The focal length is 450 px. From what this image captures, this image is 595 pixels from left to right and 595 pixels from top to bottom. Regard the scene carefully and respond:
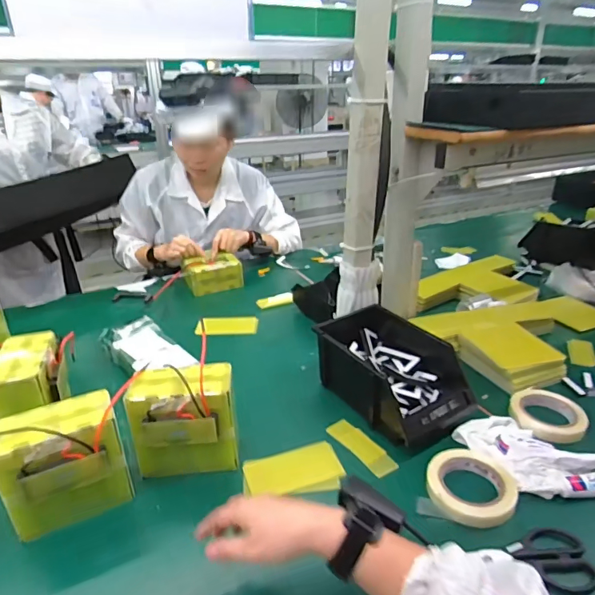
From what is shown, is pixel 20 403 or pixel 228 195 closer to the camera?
pixel 20 403

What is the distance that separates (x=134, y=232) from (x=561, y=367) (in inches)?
47.73

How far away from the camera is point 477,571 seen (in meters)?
0.381

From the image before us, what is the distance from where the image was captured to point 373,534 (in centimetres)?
40.0

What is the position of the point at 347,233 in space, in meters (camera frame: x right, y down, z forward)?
(0.093, -0.118, 0.835)

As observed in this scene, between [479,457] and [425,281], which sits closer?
[479,457]

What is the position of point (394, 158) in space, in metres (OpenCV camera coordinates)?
(0.177, -0.253, 0.821)

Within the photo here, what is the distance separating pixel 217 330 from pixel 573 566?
748 mm

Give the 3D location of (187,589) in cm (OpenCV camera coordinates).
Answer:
(-13.0, 34.6, 53.3)

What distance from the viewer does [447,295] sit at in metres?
1.218

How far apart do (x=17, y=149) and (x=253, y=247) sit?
899 millimetres

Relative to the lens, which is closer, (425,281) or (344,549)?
(344,549)

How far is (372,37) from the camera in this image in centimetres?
69.1

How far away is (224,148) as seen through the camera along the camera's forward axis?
4.183 feet

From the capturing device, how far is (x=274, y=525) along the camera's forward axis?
42.9 cm

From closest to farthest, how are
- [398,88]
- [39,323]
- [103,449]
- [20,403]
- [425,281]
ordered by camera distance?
[103,449] < [20,403] < [398,88] < [39,323] < [425,281]

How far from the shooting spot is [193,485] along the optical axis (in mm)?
658

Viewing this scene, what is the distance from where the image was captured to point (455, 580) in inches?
14.83

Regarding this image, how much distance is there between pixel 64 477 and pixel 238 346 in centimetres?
47.1

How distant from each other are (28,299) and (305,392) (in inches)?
54.24

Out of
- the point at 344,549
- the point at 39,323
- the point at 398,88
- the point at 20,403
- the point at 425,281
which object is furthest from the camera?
the point at 425,281

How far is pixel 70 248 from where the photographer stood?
69.36 inches

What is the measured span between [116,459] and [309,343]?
488mm
